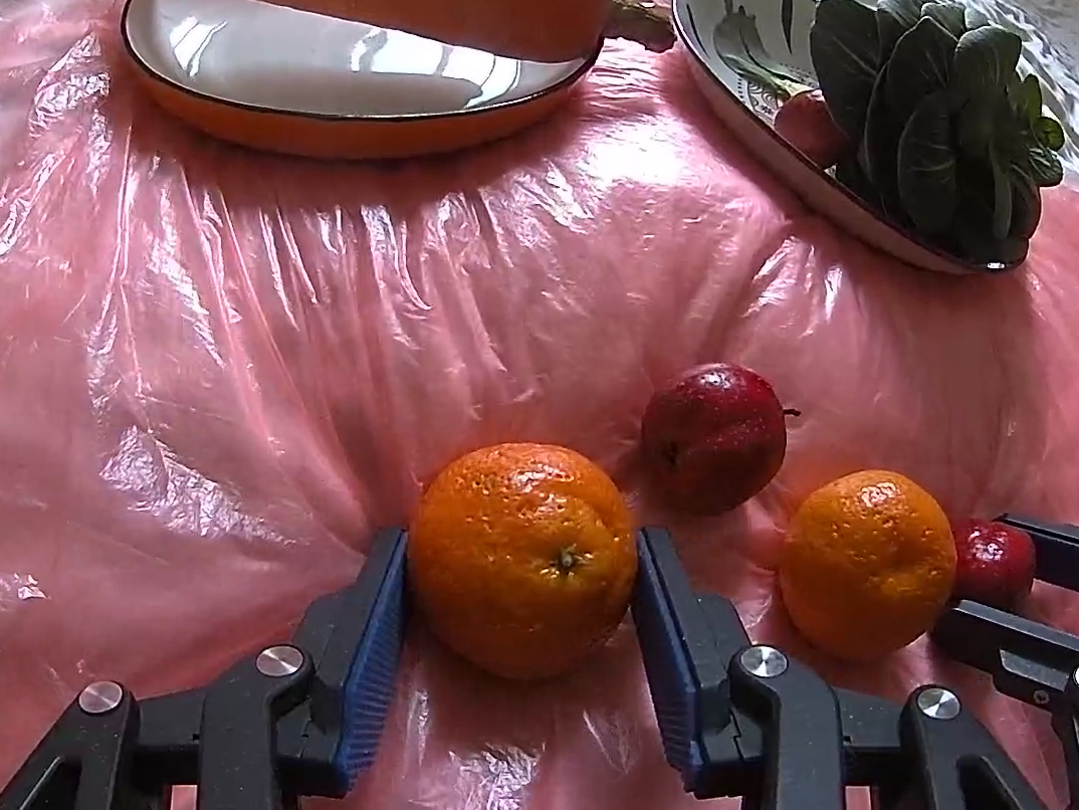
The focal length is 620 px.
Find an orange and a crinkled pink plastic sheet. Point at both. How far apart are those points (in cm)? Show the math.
Orange: pixel (521, 539), depth ~ 9.8 cm
Crinkled pink plastic sheet: pixel (102, 384), depth ~ 10.2 cm
Difference across the image ~ 8.6 cm
Depth difference = 10.2 - 9.8 = 0.4 cm
Distance = sqrt(difference across the image**2 + depth difference**2) = sqrt(8.6**2 + 0.4**2) = 8.6 cm
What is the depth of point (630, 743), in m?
0.10
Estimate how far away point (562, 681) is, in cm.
11.0
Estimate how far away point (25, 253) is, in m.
0.11
